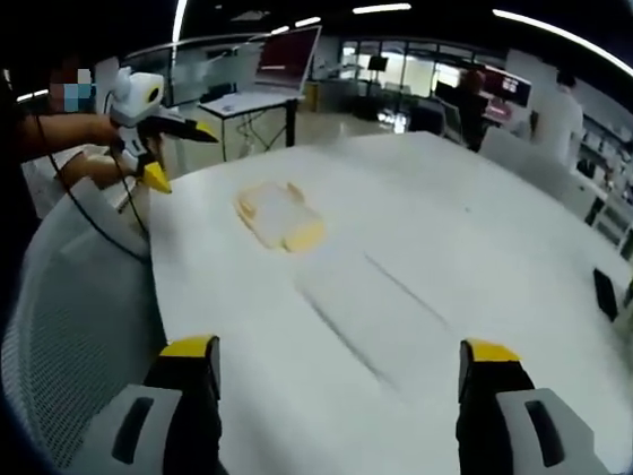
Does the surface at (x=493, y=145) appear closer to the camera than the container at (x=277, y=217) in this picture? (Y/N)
N
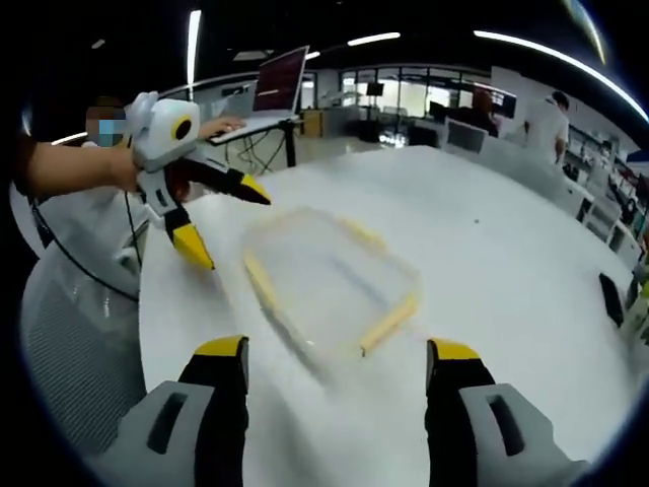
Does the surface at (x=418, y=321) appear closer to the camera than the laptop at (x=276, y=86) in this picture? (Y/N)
Y
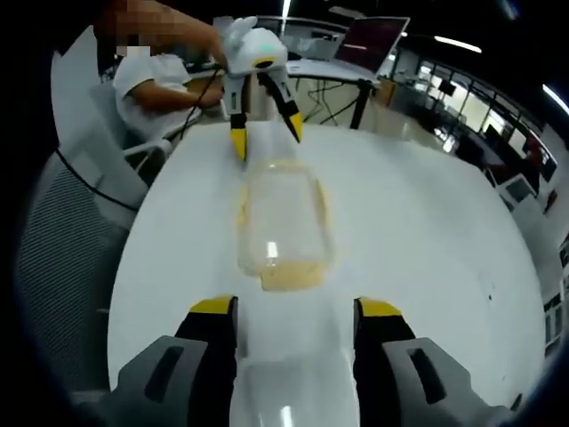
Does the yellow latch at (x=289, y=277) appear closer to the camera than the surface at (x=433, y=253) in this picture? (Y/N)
Y
